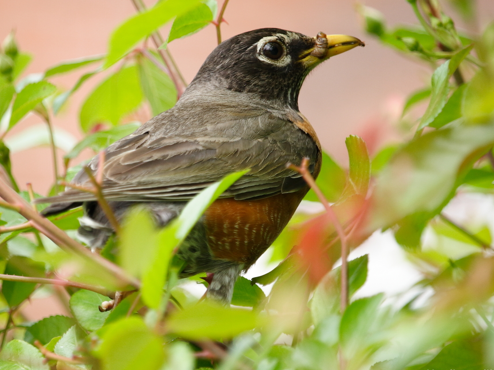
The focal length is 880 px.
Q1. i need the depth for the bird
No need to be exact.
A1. ~0.28 m

